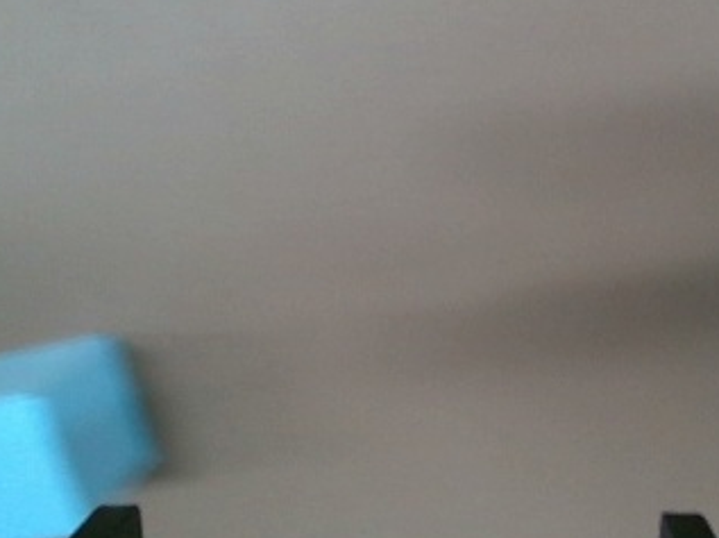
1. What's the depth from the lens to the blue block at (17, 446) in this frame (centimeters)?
34.9 cm.
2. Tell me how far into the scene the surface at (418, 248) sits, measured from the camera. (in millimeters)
364 mm.
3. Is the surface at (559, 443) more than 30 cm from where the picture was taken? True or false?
True.
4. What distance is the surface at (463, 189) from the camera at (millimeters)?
353 mm.
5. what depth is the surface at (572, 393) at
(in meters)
0.372 m.
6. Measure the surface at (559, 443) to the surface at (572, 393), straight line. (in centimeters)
2.4 cm.
